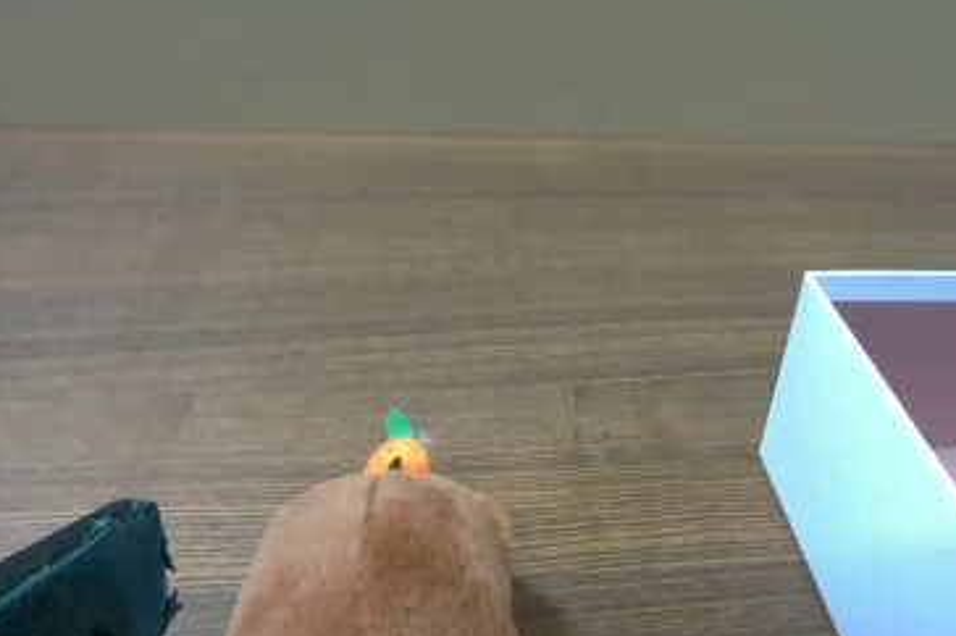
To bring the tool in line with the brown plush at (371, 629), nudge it left.
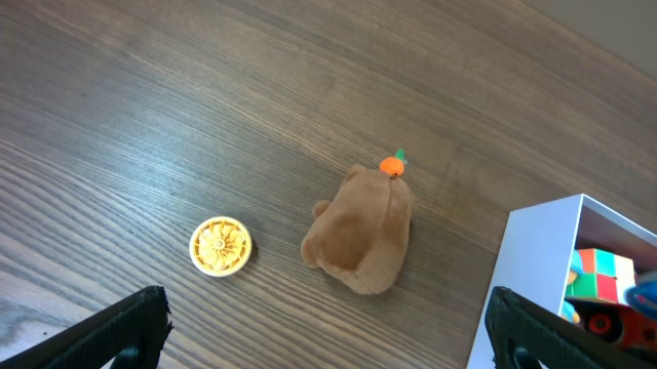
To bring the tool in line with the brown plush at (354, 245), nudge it right.
